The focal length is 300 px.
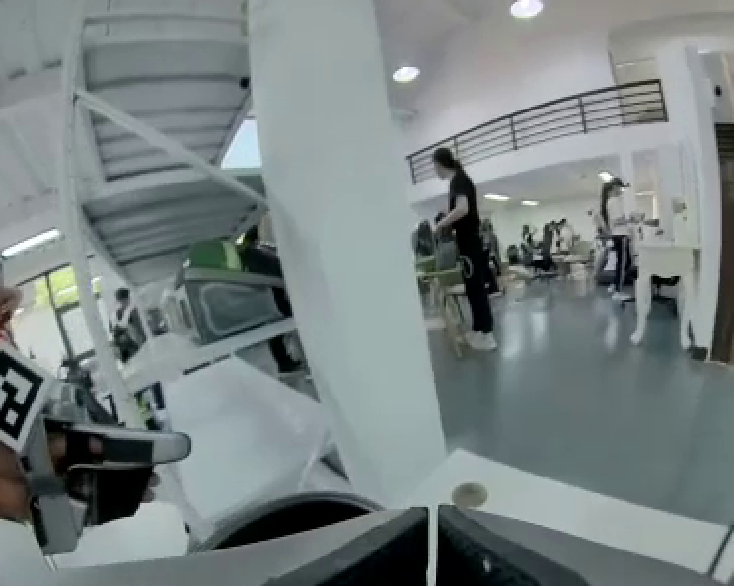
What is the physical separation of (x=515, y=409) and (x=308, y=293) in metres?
1.39

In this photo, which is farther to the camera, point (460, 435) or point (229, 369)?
point (229, 369)

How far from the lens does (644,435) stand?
2.943 feet

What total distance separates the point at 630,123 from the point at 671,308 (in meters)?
3.54

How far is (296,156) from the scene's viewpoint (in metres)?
0.63

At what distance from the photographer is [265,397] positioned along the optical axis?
141.0cm

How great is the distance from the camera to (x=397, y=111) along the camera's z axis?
6.86 m

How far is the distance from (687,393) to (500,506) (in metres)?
1.73

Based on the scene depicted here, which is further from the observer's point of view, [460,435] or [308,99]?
[460,435]

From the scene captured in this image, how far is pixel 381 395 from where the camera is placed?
26.63 inches

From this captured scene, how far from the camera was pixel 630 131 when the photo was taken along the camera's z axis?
3.60m

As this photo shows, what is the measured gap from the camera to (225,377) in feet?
6.33

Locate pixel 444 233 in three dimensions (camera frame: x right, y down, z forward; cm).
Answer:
(58.7, -47.3, 228.5)

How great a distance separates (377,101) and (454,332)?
2199 millimetres

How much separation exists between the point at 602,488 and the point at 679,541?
92.4 centimetres

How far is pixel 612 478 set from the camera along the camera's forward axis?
769 mm

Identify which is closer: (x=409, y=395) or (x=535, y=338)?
(x=409, y=395)

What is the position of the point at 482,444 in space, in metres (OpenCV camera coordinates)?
(0.562, 0.749, 1.267)

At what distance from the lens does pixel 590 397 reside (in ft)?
4.32

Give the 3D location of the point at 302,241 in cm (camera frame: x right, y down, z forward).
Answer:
(-13.7, -11.0, 65.7)

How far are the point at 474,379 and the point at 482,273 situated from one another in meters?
0.86

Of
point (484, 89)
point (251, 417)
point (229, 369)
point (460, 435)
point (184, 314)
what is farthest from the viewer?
point (484, 89)

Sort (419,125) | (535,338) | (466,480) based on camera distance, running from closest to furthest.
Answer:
(466,480) → (535,338) → (419,125)
